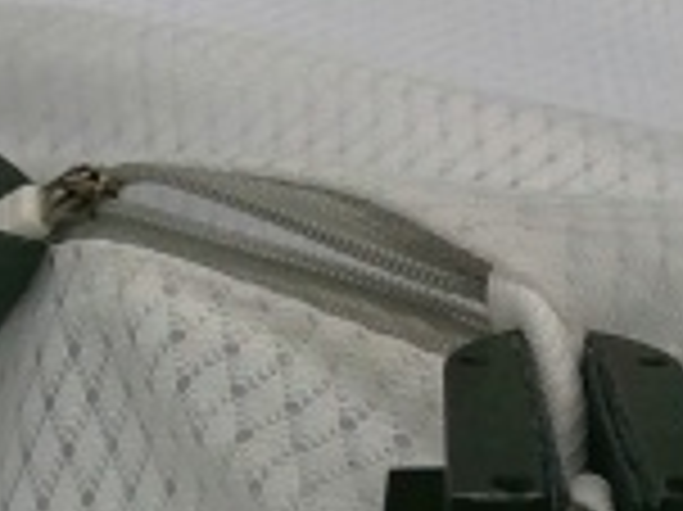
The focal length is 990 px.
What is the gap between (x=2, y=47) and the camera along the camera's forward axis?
0.218m

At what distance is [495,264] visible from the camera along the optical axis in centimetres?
10.2

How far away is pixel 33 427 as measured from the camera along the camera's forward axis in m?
0.139

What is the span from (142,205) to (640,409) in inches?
2.84

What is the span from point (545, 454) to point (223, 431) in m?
0.047

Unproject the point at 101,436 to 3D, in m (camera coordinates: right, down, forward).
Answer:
(-0.031, 0.024, 0.132)

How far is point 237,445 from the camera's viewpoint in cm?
11.5

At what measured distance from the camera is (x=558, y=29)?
263mm

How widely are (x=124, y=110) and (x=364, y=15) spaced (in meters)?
0.083

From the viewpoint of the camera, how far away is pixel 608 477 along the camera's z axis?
0.081 meters

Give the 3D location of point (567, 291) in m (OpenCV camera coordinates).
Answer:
(0.024, 0.004, 0.103)

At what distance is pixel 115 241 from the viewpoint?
0.129m

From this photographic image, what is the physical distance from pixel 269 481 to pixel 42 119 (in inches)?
4.92

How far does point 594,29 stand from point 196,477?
0.614ft

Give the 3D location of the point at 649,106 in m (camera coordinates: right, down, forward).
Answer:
(0.077, -0.037, 0.242)

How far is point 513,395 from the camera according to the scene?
0.280 feet

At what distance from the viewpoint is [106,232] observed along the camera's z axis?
0.426 ft
